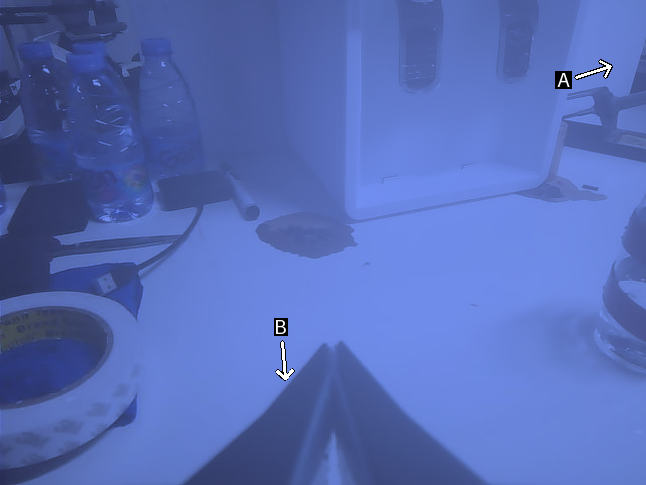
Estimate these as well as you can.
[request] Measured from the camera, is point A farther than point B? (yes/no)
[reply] Yes.
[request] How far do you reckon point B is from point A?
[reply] Roughly 72.4 centimeters.
